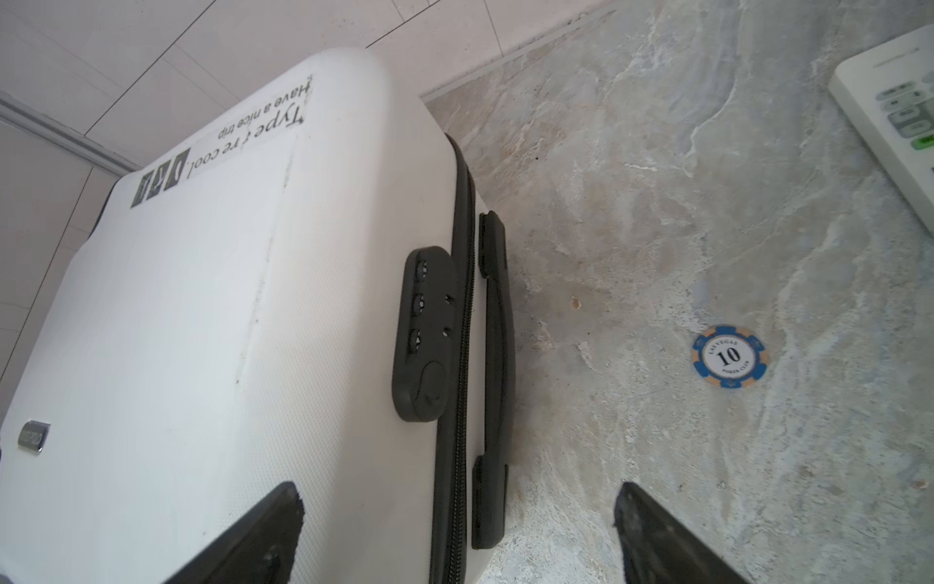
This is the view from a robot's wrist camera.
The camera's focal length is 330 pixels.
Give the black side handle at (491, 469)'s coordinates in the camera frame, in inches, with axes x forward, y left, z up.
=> 8.1, -1.0, -3.6
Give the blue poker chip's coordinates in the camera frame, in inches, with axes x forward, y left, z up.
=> 8.9, -7.6, -0.9
